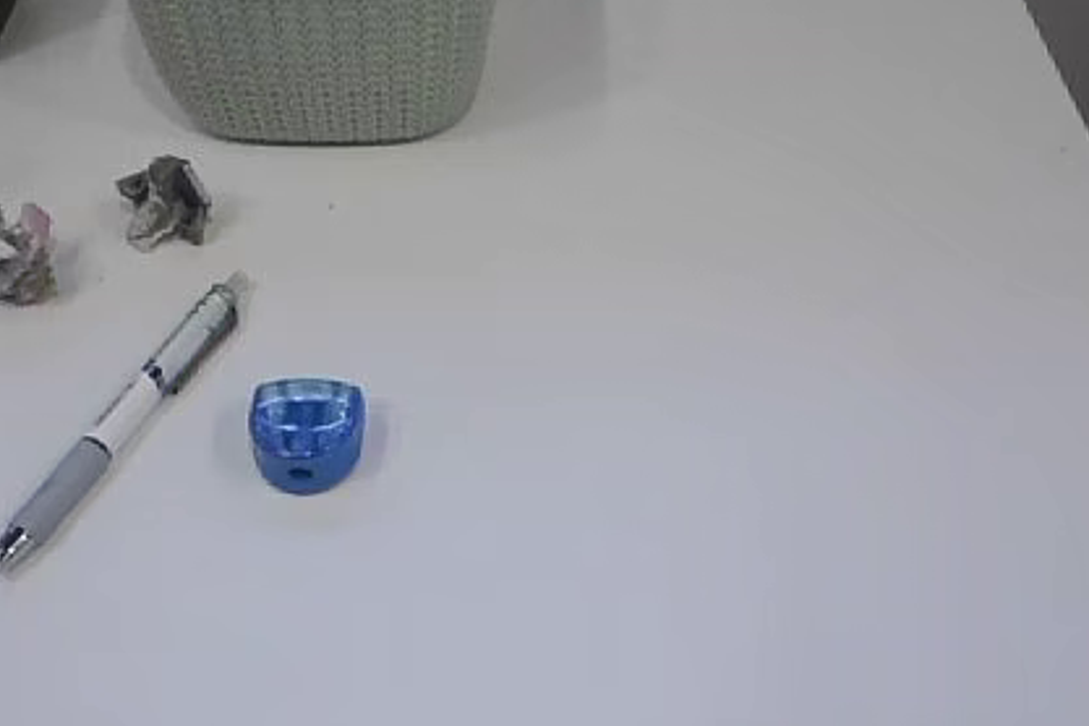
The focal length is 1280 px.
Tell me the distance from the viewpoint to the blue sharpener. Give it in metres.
0.424
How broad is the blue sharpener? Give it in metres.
0.035
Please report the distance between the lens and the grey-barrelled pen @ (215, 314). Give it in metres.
0.465
